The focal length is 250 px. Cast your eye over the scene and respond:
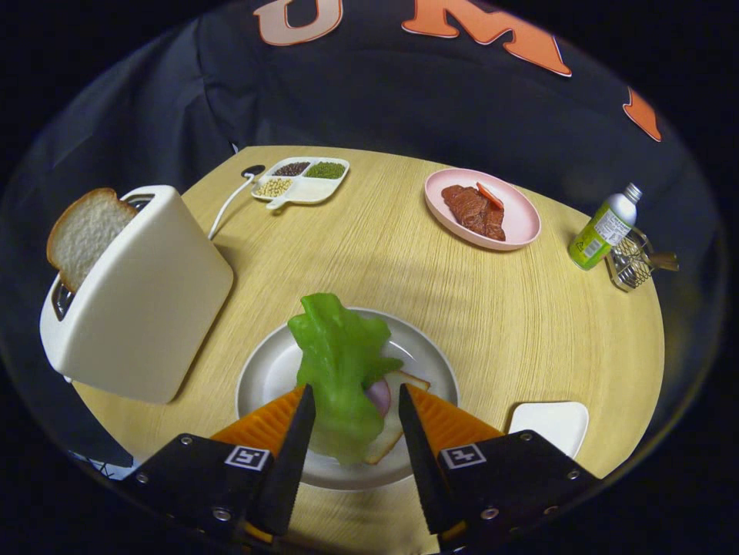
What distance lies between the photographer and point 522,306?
277 mm

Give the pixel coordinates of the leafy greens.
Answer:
[339, 370]

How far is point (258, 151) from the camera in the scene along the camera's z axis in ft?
1.791

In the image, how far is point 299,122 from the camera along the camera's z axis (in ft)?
2.039

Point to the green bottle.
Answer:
(603, 230)

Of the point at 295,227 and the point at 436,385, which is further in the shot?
the point at 295,227

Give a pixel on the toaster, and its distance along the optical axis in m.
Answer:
(142, 301), 0.141 m

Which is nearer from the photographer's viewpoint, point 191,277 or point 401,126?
point 191,277

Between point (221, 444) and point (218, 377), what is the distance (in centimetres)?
19.6

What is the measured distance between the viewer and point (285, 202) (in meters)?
0.367

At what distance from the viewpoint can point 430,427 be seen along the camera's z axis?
9.0 centimetres

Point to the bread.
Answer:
[393,422]

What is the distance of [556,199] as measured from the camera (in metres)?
0.473

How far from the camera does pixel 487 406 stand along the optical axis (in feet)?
0.672

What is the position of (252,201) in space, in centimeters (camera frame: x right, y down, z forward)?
(-20.6, -15.8, 39.8)

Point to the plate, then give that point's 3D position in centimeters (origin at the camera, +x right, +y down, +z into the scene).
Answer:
(259,378), at (-10.2, 10.6, 20.1)

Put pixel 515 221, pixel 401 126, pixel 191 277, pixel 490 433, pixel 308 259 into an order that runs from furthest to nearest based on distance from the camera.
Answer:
pixel 401 126
pixel 515 221
pixel 308 259
pixel 191 277
pixel 490 433

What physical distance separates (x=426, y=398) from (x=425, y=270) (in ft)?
0.692

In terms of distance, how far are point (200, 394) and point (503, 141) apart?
727 millimetres

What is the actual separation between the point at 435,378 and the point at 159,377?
10.63 inches

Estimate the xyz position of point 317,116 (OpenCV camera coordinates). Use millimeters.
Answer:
(-141, -533, 572)

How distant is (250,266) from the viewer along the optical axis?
310 millimetres
